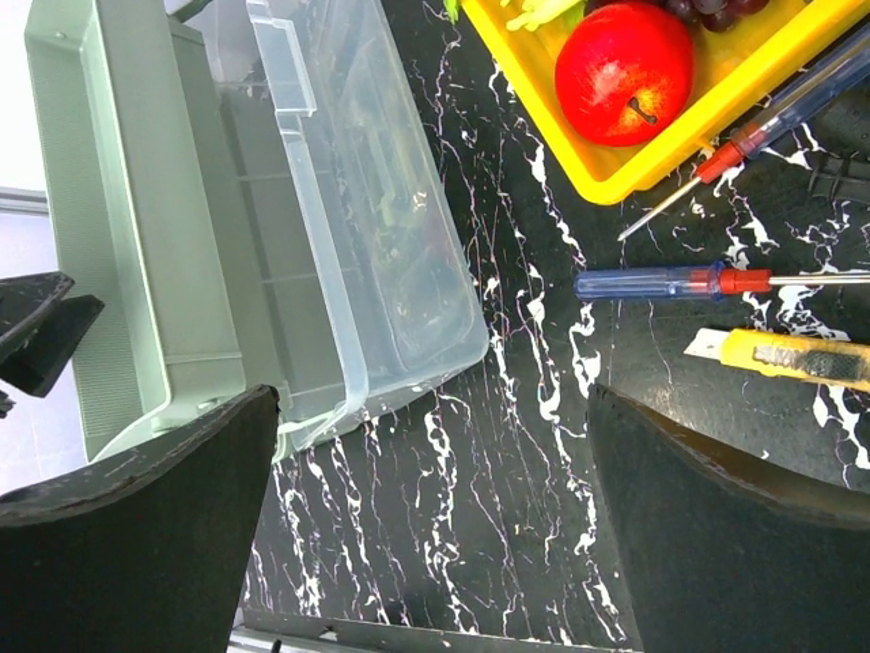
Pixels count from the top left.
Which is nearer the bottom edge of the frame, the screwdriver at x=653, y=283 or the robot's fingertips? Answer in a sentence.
The robot's fingertips are nearer the bottom of the frame than the screwdriver at x=653, y=283.

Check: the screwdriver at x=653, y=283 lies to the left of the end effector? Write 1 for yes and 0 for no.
0

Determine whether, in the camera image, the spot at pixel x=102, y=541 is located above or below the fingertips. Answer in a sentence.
The spot at pixel x=102, y=541 appears below the fingertips in the camera image.

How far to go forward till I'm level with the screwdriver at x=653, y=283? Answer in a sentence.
Depth-wise, along the approach, the screwdriver at x=653, y=283 lies in front of the fingers by 15.4 cm.

